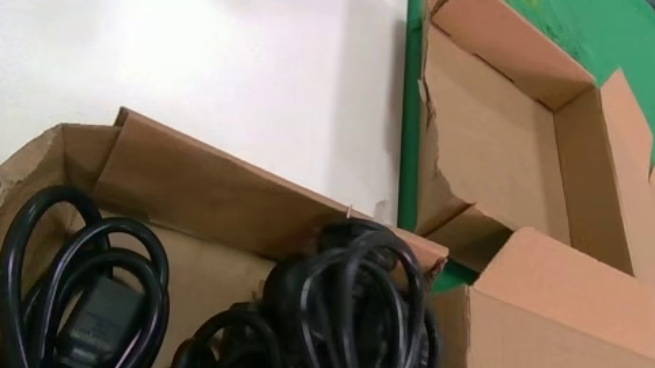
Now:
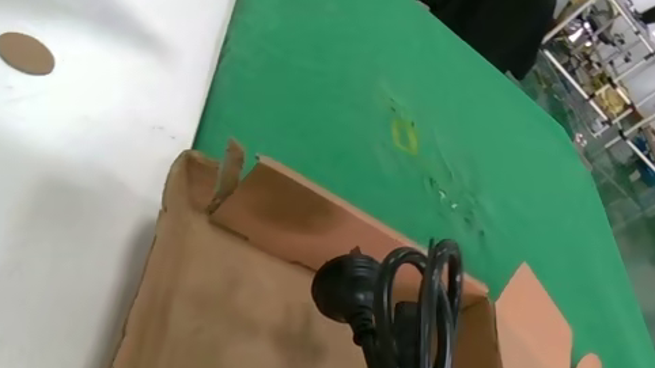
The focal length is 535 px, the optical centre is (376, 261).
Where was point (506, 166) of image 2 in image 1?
[602, 28]
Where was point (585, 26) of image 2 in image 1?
out of view
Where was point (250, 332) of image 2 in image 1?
[457, 83]
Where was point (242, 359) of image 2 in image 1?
[455, 95]
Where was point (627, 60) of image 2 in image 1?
out of view
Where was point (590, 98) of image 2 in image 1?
out of view
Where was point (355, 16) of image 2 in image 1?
out of view
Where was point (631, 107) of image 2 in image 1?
out of view
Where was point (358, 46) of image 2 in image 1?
out of view
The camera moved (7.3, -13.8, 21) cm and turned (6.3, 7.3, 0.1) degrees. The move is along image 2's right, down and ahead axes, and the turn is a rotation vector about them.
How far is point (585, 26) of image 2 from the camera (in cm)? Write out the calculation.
In image 1: out of view, so can't triangulate
Depth by eye ≈ 431.2 cm
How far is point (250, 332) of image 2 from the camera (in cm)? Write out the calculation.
In image 1: (457, 83)
Lens distortion: small
With the camera's turn undone = (457, 83) rotated by (-6.3, -7.3, -0.1) degrees = (387, 148)
Shift in y = 148 − 332 = -184 px
Pixels from centre = 148 − 261 = -113 px
Depth = (focal length × move down − pixels from centre × move ahead) / shift = (535 × (-13.8) − (-113) × 21) / (-184) = (-7383 − (-2373)) / (-184) = -5010 / (-184) = 27.2 cm
